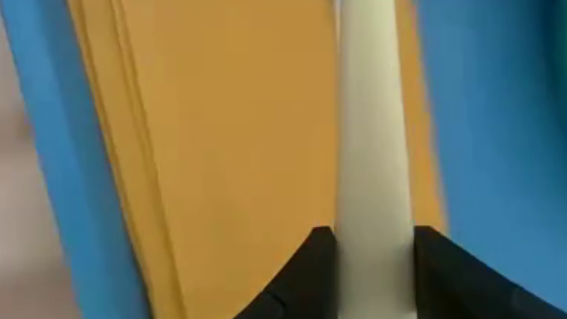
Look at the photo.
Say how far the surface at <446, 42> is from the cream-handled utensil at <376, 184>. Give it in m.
0.13
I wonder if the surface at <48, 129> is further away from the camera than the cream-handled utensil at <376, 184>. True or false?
true
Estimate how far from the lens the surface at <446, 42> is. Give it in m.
0.20
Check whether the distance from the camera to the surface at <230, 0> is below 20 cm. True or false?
true
